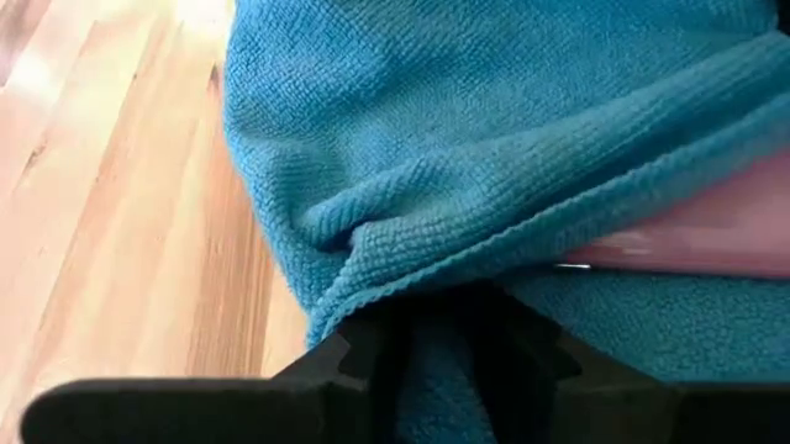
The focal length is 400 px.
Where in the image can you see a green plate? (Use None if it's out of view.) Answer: None
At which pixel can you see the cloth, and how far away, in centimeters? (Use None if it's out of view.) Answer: 435,349, 10 cm
